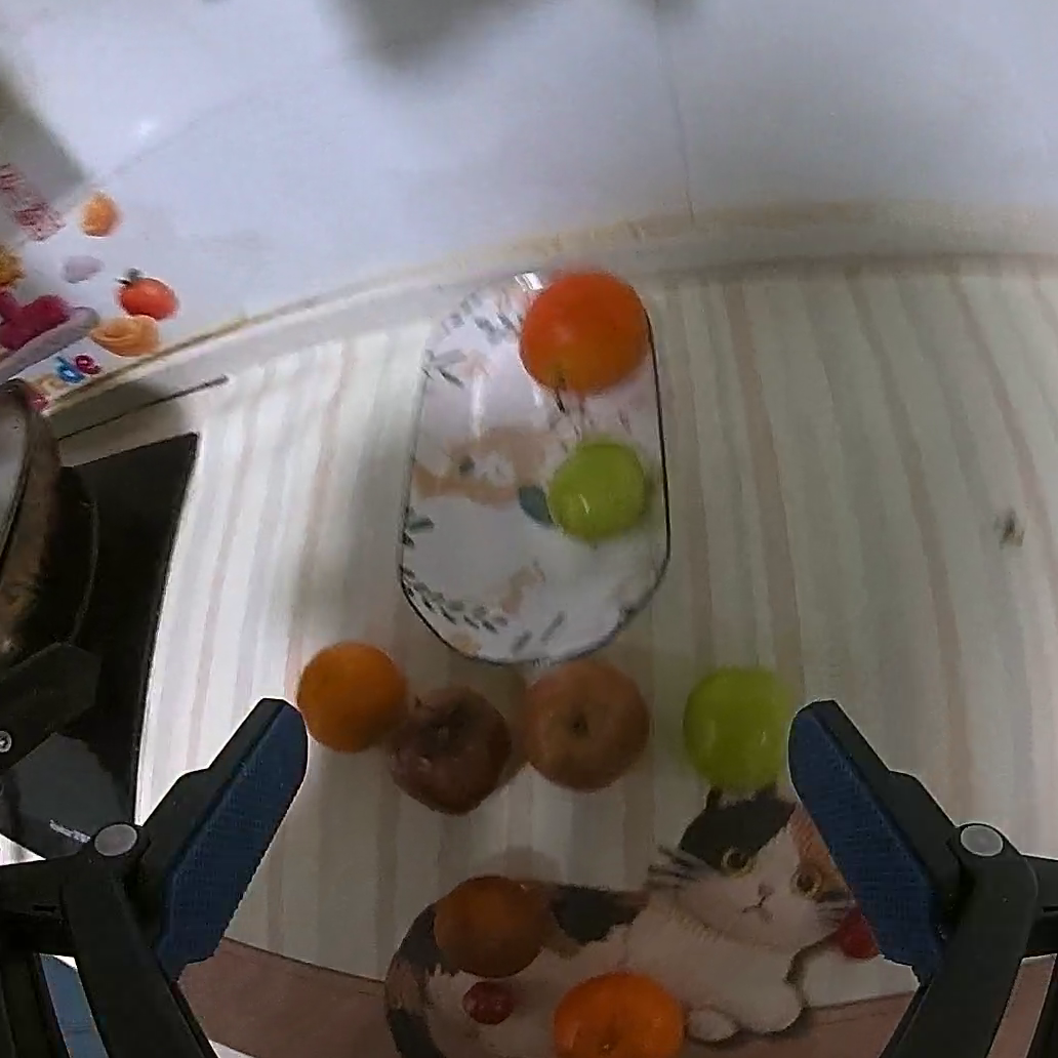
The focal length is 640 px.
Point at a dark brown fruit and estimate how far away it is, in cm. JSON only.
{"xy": [448, 749], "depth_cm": 28.4}
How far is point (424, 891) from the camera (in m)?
0.31
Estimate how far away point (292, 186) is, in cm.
36.1
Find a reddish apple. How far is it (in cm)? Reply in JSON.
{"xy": [586, 724], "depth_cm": 27.6}
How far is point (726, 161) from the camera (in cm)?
35.1
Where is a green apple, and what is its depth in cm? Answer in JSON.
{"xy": [737, 729], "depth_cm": 26.8}
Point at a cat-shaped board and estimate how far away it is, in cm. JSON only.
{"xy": [715, 922], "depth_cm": 26.9}
